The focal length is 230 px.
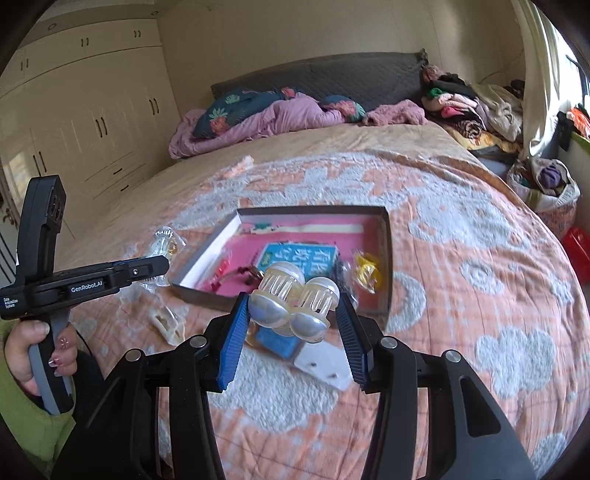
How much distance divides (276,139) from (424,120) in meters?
0.972

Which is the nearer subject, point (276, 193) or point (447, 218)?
point (447, 218)

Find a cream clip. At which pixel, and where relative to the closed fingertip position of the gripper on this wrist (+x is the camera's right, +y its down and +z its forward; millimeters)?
[166,321], offset (-183, 77, 145)

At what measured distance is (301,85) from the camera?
1.723 m

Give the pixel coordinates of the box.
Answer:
[385, 258]

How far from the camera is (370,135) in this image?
1009 millimetres

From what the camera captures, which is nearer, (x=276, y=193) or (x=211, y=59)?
(x=276, y=193)

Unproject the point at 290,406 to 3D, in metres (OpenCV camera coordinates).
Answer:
(-0.003, 0.169, 0.190)

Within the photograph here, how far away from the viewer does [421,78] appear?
52.21 inches

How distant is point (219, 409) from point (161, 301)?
8.66 inches

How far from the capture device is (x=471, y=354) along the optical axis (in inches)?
6.63

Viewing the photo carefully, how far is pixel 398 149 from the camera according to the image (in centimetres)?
76.4

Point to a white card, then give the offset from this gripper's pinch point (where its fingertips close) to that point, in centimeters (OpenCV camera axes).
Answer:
(325,365), offset (3.3, 9.3, 8.3)

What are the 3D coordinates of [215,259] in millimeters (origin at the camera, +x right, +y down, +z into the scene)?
(-142, 30, 397)

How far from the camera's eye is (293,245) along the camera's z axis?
0.388 meters

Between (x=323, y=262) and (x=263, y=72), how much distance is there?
227.3 centimetres

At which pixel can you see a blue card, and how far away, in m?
(277,341), 0.232 m

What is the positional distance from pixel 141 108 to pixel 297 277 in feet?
9.682

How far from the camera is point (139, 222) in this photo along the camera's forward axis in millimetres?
686

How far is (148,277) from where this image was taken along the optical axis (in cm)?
17.9

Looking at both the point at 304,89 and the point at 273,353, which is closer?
the point at 273,353
